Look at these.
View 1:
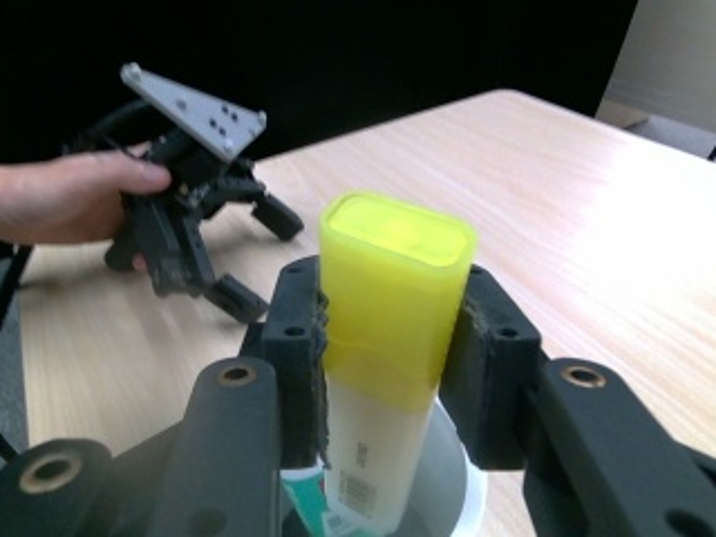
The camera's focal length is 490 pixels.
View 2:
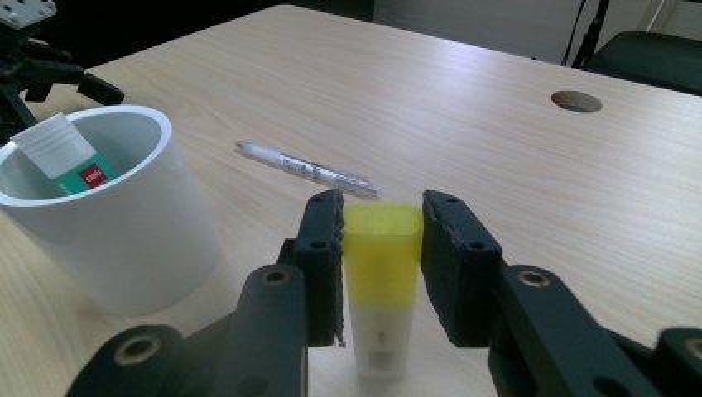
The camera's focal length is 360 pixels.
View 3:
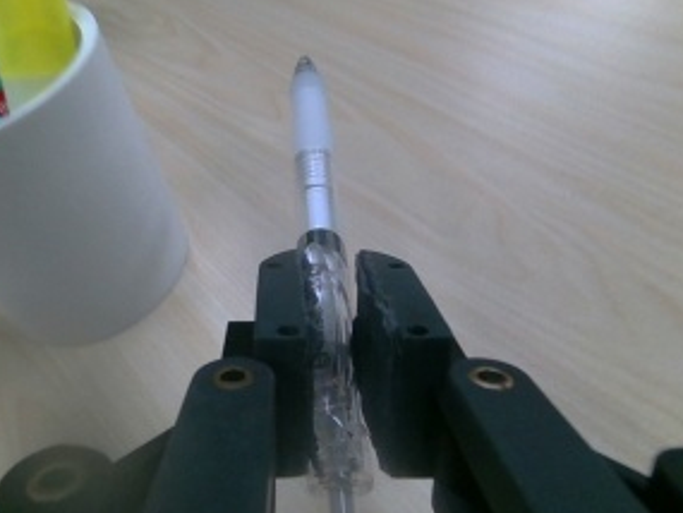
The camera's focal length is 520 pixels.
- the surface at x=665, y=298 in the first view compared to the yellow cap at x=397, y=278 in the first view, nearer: The yellow cap at x=397, y=278 in the first view.
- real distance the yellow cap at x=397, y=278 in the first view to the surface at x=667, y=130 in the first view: 2318 millimetres.
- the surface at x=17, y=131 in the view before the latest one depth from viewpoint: 294 millimetres.
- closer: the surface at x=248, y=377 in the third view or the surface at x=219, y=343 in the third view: The surface at x=248, y=377 in the third view.
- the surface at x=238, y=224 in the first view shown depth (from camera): 427 millimetres.
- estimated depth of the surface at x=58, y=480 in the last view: 54 millimetres.
